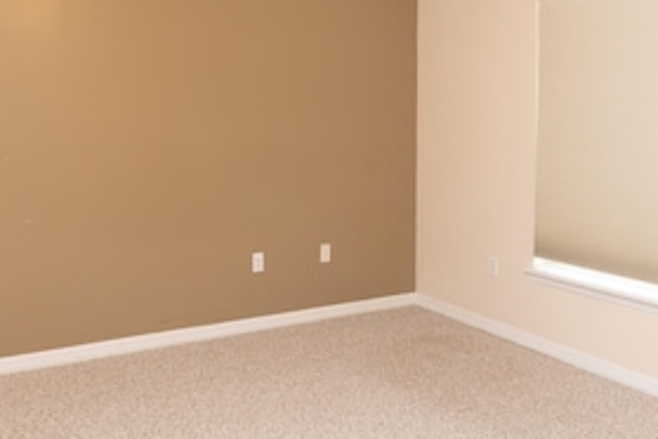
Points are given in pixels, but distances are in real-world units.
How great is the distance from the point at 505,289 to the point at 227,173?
6.15 ft

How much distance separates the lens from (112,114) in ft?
12.2

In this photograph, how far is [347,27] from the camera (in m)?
4.51

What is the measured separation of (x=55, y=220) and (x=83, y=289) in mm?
428

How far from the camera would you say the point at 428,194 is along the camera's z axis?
4.92m

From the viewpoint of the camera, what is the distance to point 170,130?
12.9 feet

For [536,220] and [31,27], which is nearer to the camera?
[31,27]

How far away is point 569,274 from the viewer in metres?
4.06

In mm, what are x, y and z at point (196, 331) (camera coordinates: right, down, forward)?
(-829, 662, 4213)

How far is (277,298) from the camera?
4.51 m

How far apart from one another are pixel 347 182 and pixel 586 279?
1.58m

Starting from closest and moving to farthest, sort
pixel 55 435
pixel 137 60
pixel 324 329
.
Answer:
1. pixel 55 435
2. pixel 137 60
3. pixel 324 329

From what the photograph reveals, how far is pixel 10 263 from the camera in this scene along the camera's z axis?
354cm

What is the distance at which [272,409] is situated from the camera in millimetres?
3333

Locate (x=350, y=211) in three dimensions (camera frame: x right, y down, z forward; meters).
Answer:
(0.13, -0.08, 4.73)

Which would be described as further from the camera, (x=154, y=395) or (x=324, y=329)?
(x=324, y=329)

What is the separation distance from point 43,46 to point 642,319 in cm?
344

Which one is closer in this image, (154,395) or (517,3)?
(154,395)

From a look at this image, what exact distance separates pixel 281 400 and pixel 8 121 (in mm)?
2012

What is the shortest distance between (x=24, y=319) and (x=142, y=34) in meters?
1.71

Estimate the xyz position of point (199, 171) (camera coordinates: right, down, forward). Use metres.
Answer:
(-0.81, -0.31, 4.08)

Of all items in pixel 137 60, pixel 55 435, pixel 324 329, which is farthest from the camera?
pixel 324 329

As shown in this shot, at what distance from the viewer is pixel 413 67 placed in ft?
16.0
